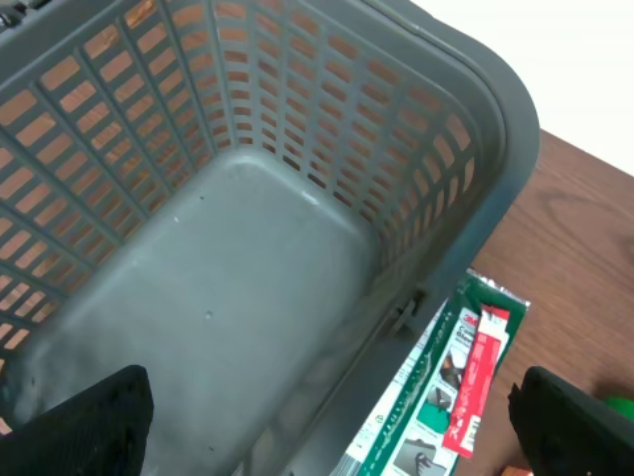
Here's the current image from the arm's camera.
Q1. Estimate the distance from the camera to the basket at (485, 119). Roughly is fine.
A1. Approx. 26 cm

Q2. What depth would a depth sensor at the camera report for pixel (49, 295)? Roughly is fine.
A2. Approx. 41 cm

Q3. How far back from the lens is pixel (136, 433)? Roughly is fine.
A3. Approx. 9 cm

Q4. Can you tell how much farther the camera is from pixel (558, 127) than from pixel (155, 362)? Roughly is fine.
A4. Approx. 14 cm

Q5. What distance is pixel (258, 364) from the camera at? Roughly is fine.
A5. Approx. 43 cm

Q6. How far is pixel (91, 226) from me, looking through this camera? Roughly is fine.
A6. Approx. 41 cm

Q7. How far is the basket at (485, 119) from pixel (558, 127)? Roughly is fine.
A7. Approx. 39 cm

Q8. Estimate the real-world distance between pixel (136, 433) and pixel (155, 362). Roughly is fine.
A8. Approx. 37 cm

